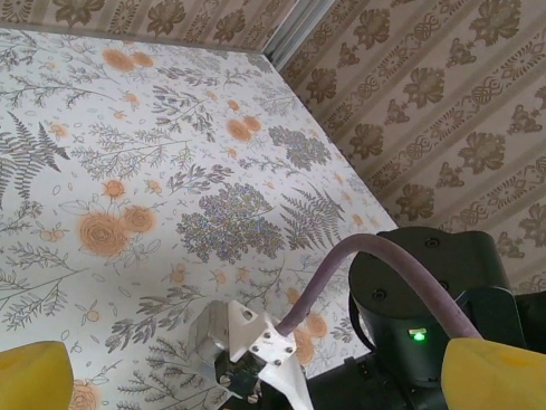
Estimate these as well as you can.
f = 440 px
Report the depth value at point (321, 103). Use mm. Just the number.
853
Distance between point (536, 79) and point (451, 156) please
Use mm. Just the number.
159
Out of point (116, 213) and point (392, 396), which one is the farther away?
point (116, 213)
Estimate depth: point (473, 55). Use mm. Just the number.
679
point (286, 50) or point (536, 79) nearer to camera
point (536, 79)
